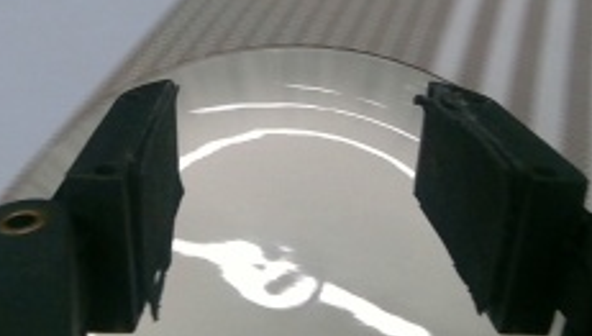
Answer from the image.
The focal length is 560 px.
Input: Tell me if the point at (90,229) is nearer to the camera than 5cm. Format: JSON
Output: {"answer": false}
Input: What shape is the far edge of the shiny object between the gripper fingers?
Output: Curved, like an arc
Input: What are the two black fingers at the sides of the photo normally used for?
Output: Gripping and holding objects
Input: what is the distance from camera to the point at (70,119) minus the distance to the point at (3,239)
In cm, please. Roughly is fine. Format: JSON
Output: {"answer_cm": 19}
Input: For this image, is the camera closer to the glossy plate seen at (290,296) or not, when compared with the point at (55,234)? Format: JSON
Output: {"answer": false}
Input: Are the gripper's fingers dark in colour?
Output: Yes, the gripper's fingers are dark.
